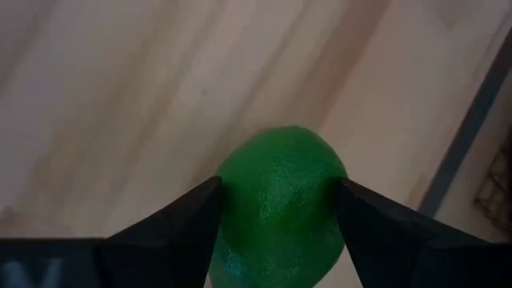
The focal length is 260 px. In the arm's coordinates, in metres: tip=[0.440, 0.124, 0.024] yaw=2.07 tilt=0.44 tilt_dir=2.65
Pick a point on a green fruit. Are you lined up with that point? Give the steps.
Green fruit: at (280, 245)
Where the gripper would land: (281, 191)
Error right in the picture ~ -0.006 m
Error up in the picture ~ -0.017 m
Picture right, in the arm's axes = (cos(yaw), sin(yaw)) = (cos(2.07), sin(2.07)) = (-0.479, 0.878)
Picture up, in the arm's axes = (-sin(yaw), cos(yaw)) = (-0.878, -0.479)
Move = error right * picture right + error up * picture up = -0.006 * (-0.479, 0.878) + (-0.017) * (-0.878, -0.479) = (0.018, 0.003) m
Target = tip + move = (0.440, 0.124) + (0.018, 0.003) = (0.458, 0.127) m
Length of the move = sqrt(0.018**2 + 0.003**2) = 0.018 m
Lined up (within 0.02 m)? 0.018 < 0.02, so yes
